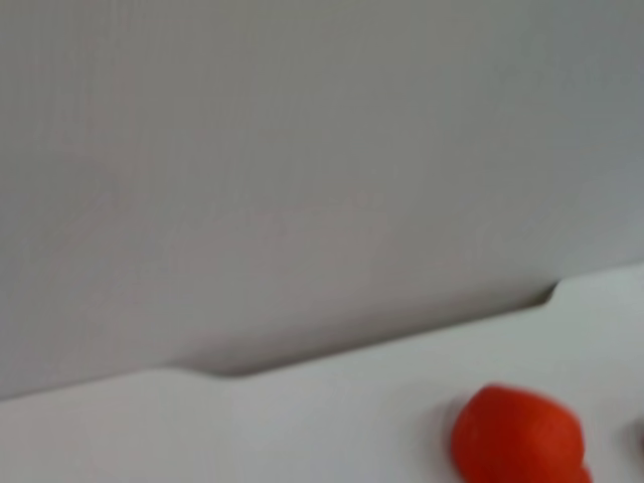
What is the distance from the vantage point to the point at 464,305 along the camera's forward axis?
1.738 ft

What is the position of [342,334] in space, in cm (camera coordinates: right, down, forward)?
(2.1, 7.1, 47.8)

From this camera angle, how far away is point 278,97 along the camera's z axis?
0.293 meters

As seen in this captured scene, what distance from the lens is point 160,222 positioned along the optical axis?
0.319 m

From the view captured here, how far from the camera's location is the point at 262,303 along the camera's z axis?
40.6 centimetres

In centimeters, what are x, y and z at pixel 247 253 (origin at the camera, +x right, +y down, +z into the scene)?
(-4.1, 0.5, 36.3)

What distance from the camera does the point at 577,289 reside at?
1.965 ft

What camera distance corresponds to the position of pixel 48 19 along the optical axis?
22.5 cm

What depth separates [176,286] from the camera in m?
0.359

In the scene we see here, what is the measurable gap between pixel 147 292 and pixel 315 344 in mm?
161

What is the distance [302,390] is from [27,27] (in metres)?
0.280

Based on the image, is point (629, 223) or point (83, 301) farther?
point (629, 223)

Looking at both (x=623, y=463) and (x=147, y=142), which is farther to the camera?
(x=623, y=463)

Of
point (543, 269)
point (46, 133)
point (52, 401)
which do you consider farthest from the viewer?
point (543, 269)

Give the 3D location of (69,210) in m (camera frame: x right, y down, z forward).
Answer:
(-0.115, -0.016, 0.290)

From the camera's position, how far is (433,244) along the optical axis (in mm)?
440

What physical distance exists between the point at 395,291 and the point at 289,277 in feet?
0.343

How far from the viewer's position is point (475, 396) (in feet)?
1.367

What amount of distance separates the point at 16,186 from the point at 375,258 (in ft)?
0.768

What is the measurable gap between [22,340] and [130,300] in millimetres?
60

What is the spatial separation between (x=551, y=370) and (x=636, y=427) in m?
0.073

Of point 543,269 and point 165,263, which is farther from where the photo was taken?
point 543,269

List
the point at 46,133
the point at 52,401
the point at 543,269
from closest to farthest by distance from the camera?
the point at 46,133 < the point at 52,401 < the point at 543,269
